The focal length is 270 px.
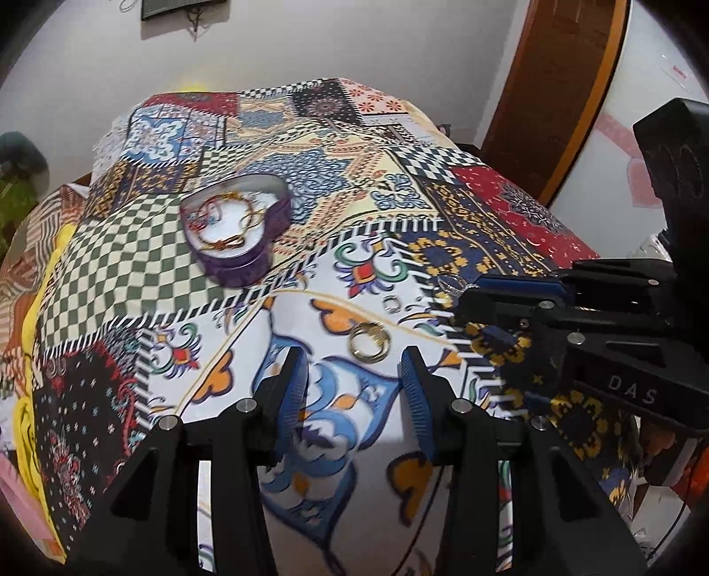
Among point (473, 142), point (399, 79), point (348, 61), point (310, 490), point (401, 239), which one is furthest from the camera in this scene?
point (473, 142)

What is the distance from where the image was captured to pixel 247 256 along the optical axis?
179 mm

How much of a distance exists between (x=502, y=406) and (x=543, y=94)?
2086 millimetres

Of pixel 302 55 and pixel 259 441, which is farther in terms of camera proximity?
pixel 302 55

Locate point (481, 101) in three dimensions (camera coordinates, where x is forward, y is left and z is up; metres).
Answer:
(1.601, -0.987, 1.434)

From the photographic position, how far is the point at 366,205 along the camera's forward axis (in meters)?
0.213

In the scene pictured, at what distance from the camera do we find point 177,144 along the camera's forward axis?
1.174ft

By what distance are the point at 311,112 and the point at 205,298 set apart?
1.913 ft

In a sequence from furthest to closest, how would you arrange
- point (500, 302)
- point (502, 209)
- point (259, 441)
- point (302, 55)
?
point (302, 55) → point (502, 209) → point (500, 302) → point (259, 441)

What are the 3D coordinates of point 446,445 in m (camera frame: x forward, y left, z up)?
(0.065, -0.026, -0.046)

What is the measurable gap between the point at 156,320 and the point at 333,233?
0.153 metres

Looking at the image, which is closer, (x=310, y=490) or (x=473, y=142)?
(x=310, y=490)

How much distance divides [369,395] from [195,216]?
198 mm

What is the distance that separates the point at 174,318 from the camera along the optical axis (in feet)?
0.565

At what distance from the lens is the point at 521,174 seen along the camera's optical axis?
5.191ft

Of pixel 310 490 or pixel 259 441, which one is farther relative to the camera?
pixel 310 490

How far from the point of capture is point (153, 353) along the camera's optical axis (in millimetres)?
146

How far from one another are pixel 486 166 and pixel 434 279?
0.301m

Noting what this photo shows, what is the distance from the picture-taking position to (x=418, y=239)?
0.650 ft

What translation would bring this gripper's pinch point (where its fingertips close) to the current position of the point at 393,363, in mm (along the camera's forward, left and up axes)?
(1, -19, -4)

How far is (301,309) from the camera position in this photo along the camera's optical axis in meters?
0.156

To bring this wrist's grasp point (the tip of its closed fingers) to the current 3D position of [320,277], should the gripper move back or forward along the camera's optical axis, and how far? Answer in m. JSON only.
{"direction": "forward", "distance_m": 0.039}

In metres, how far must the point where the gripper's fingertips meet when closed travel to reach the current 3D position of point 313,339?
0.024

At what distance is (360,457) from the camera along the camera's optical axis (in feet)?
0.320

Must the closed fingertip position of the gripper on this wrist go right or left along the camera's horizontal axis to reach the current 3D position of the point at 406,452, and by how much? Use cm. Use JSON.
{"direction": "right", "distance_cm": 2.2}

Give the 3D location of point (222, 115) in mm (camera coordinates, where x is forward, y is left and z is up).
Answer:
(465, 295, 375)

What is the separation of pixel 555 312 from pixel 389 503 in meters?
0.100
